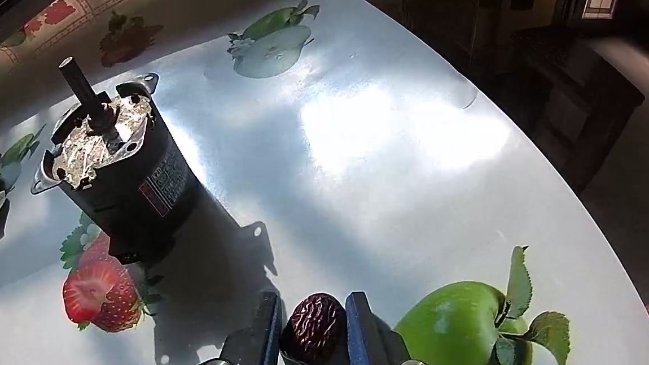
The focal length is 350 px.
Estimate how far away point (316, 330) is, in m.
0.11
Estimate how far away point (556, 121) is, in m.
0.87
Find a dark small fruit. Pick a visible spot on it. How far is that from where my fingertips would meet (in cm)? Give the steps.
Where the fingertips would meet: pixel (311, 307), depth ≈ 12.9 cm
Dark small fruit: pixel (312, 333), depth ≈ 11.1 cm
Ahead = object depth - fingertip depth = 11.1 - 12.9 = -1.8 cm
Right of the fingertips ≈ 0.0 cm
Down from the fingertips ≈ 0.4 cm
Total distance = √(ahead² + right² + down²) = √((-1.8)² + 0.0² + 0.4²) = 1.8 cm
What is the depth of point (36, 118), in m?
0.26
